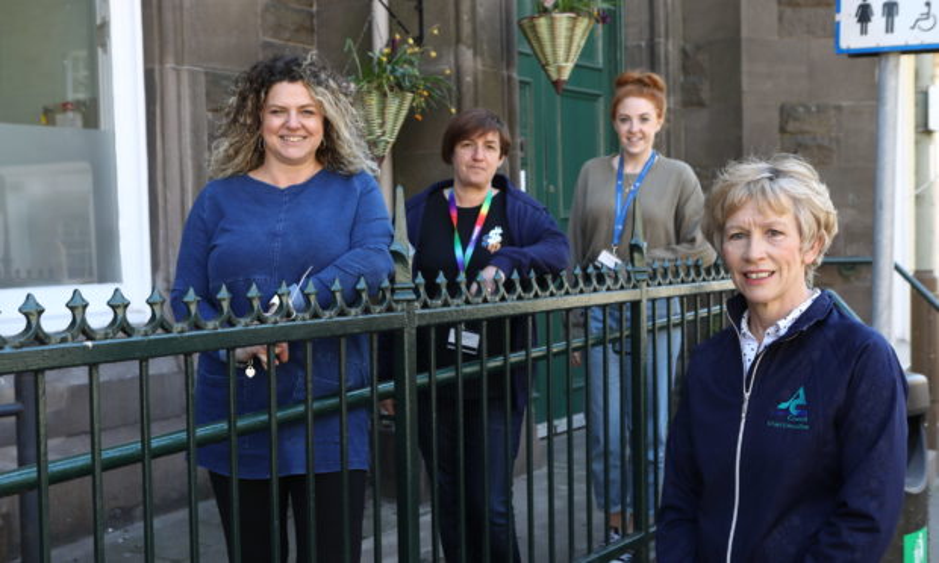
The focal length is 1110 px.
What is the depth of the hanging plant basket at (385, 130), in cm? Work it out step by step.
Edges: (379, 90), (379, 162)
Physical span ≈ 35.4 cm
Span in pixels = 162 - 90 = 72 px
Depth = focal length * physical span / span in pixels = 1110 * 35.4 / 72 = 545.8 cm
